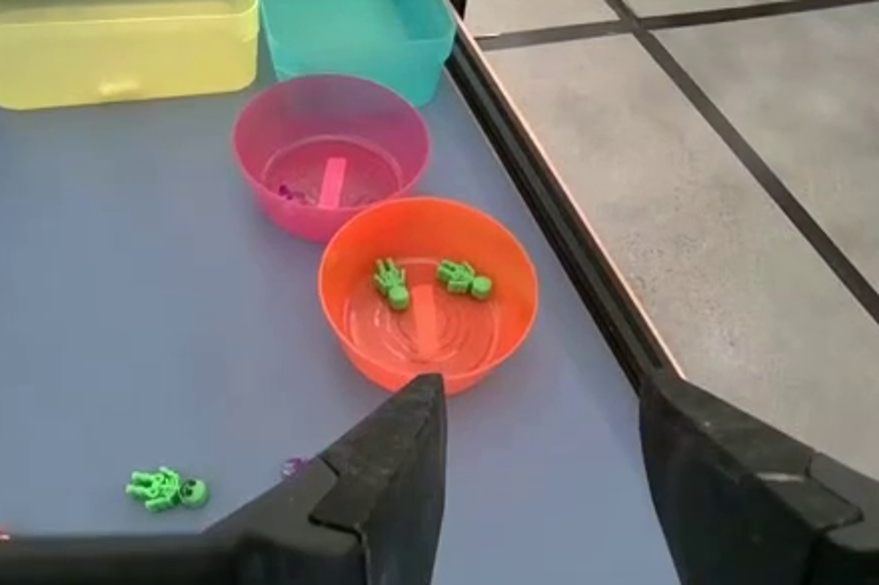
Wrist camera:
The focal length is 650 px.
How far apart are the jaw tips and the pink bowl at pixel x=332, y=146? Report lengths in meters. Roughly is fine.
0.38 m
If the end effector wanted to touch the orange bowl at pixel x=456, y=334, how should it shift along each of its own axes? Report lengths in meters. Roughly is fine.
left by 0.03 m, down by 0.10 m, forward by 0.25 m
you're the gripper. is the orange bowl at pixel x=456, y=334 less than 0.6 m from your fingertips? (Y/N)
Y
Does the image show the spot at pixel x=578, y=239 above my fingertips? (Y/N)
Y
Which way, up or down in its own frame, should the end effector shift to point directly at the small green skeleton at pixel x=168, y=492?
down
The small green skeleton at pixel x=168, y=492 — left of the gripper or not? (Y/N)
Y
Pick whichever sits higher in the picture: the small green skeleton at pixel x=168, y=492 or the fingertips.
the fingertips
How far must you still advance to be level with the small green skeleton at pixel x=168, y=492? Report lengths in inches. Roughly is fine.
6 in
